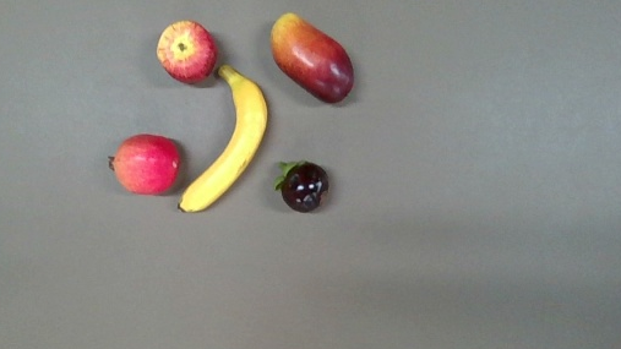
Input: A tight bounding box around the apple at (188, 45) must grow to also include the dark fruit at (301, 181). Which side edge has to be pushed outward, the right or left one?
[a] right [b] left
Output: [a] right
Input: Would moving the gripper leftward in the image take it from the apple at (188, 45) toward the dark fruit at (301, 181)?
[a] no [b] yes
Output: [a] no
